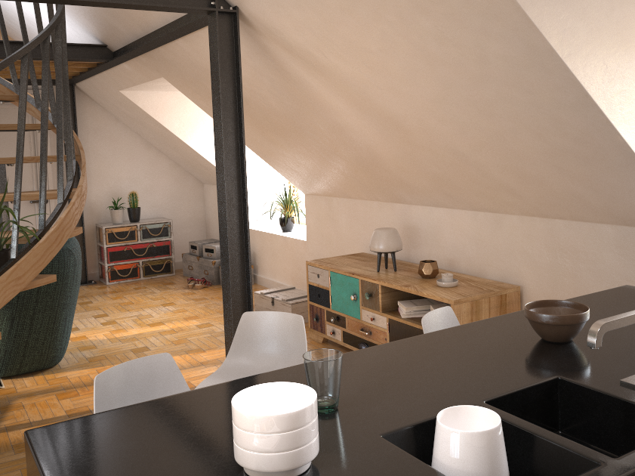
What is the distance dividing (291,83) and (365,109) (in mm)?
578

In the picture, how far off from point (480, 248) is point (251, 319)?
2105 mm

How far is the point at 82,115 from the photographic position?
26.3 feet

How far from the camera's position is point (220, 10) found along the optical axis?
3.72 m

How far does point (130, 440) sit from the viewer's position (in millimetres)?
1624

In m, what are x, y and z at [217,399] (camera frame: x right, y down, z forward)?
(-0.27, 0.43, 1.85)

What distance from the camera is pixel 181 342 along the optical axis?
219 inches

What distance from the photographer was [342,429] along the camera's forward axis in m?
1.62

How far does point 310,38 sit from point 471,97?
38.2 inches

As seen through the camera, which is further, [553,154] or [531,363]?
[553,154]

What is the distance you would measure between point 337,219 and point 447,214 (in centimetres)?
151

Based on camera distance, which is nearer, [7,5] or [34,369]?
[34,369]

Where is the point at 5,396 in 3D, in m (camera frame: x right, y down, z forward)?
(-2.05, 1.04, 4.57)

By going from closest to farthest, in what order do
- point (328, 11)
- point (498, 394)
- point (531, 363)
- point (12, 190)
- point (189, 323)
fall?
point (498, 394) < point (531, 363) < point (328, 11) < point (189, 323) < point (12, 190)

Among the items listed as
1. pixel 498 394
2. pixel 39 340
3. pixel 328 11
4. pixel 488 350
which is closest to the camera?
pixel 498 394

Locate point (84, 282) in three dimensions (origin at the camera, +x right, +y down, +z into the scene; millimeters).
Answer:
(-2774, 528, 8117)

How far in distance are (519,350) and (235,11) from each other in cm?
257

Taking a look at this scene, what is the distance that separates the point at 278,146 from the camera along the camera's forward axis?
5675 mm

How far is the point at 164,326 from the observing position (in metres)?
6.07

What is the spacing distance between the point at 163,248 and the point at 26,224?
61.4 inches

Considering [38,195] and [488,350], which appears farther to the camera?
[38,195]

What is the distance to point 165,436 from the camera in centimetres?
164

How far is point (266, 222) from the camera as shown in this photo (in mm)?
7998
